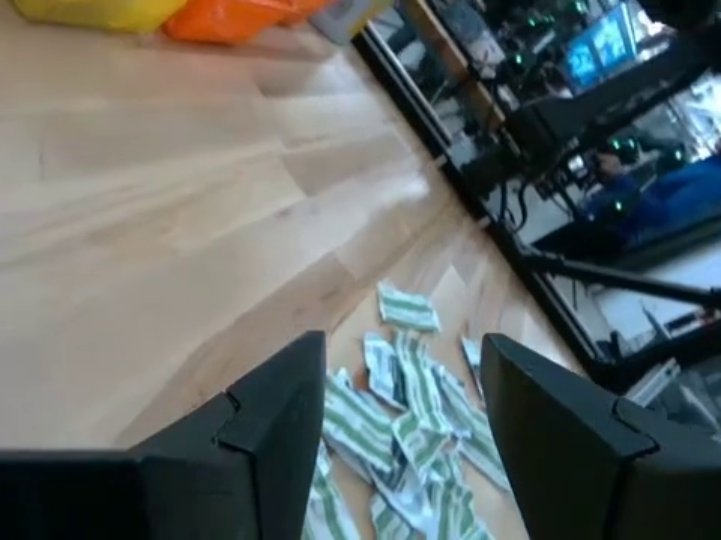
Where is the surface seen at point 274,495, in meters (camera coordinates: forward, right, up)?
(0.066, -0.012, -0.031)

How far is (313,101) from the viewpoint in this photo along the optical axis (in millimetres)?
487

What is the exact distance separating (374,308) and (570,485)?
0.988 feet

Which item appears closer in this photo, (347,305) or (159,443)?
(159,443)

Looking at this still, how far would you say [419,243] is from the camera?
50.5 cm

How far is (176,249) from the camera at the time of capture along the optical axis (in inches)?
9.87

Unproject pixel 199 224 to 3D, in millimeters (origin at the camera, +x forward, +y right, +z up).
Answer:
(273, -91, 26)

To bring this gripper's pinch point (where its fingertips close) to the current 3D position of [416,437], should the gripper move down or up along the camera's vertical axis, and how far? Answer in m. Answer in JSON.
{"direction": "down", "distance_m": 0.082}

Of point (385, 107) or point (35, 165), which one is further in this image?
point (385, 107)

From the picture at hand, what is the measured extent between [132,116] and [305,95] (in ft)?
0.765

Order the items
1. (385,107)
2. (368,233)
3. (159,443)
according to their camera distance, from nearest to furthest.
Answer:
1. (159,443)
2. (368,233)
3. (385,107)

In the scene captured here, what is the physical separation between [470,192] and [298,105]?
33.6 cm

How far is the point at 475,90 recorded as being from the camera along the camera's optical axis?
166.7 cm

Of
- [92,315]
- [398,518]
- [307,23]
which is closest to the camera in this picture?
[92,315]

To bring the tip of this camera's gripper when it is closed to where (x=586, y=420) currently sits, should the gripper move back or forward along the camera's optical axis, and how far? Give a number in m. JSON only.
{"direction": "back", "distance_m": 0.044}

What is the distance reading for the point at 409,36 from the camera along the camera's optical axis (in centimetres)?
174.6

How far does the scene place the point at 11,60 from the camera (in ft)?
0.761

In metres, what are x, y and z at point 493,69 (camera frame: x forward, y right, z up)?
(1.803, 0.492, 0.742)

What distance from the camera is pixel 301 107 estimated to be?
1.497 feet

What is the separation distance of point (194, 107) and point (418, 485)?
0.280m

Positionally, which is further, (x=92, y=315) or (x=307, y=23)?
(x=307, y=23)

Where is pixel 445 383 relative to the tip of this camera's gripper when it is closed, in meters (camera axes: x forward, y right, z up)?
(0.267, 0.056, -0.068)

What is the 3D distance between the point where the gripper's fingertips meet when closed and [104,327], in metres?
0.145

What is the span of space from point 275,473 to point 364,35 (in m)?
0.735

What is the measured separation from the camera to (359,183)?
46.9cm

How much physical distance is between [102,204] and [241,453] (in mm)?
211

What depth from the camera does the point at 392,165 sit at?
570 millimetres
